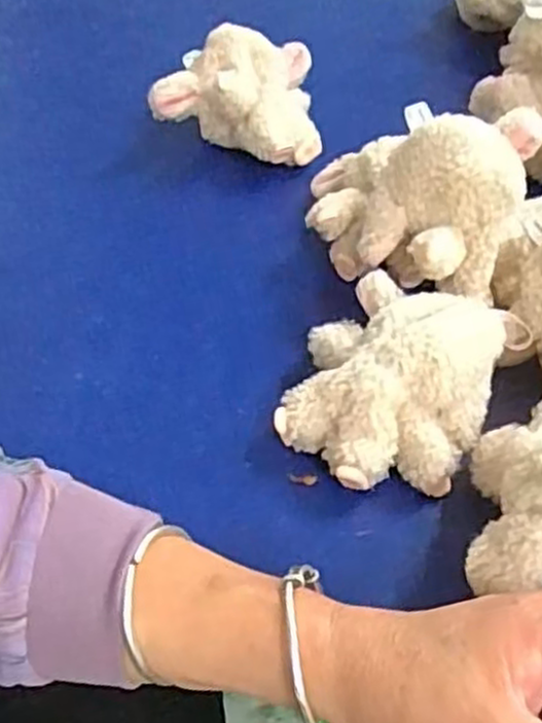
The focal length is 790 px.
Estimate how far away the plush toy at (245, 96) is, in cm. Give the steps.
Edge pixels: (146, 99), (310, 99)
Actual span: about 12.4 cm
Span in the image = 310 - 146 = 164 px
Distance = focal length * actual span / span in the image = 790 * 12.4 / 164 = 59.7 cm
